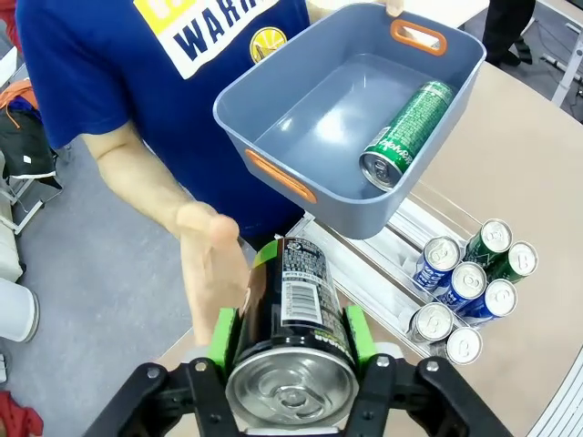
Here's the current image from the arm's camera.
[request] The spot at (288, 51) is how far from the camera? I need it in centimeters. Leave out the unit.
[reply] 34.8
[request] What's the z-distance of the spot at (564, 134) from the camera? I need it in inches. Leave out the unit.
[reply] 23.4
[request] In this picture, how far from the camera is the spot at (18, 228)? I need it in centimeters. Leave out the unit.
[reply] 194.6
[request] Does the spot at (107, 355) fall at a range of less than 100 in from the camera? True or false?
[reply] true
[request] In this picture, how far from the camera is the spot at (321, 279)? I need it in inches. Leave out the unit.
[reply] 6.0
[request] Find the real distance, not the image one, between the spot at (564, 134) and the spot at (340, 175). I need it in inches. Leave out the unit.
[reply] 27.1
